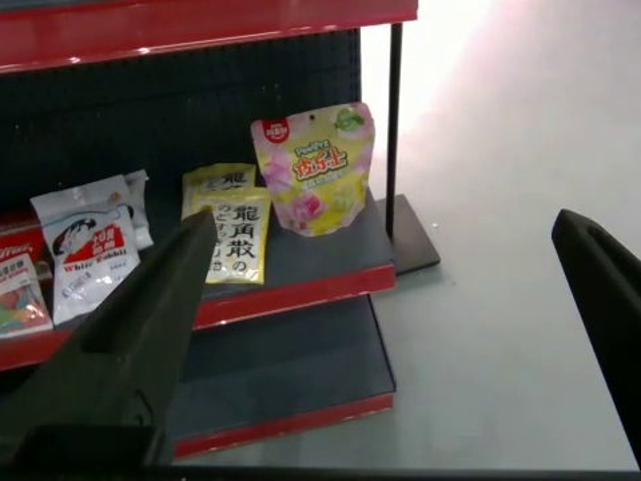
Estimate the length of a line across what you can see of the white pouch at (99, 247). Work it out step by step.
Physical span ≈ 11.7 cm
Endpoints: (54, 256), (134, 241)
Span in pixels = √((134 - 54)² + (256 - 241)²) = 81 px
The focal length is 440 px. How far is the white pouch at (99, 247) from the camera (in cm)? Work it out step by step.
Depth = focal length · physical span / span in pixels = 440 · 11.7 / 81 = 63.6 cm
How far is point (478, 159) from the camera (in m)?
1.670
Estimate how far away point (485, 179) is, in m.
1.606
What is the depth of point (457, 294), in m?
1.283
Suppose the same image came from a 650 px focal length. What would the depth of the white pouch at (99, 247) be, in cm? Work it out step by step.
Depth = focal length · physical span / span in pixels = 650 · 11.7 / 81 = 93.9 cm
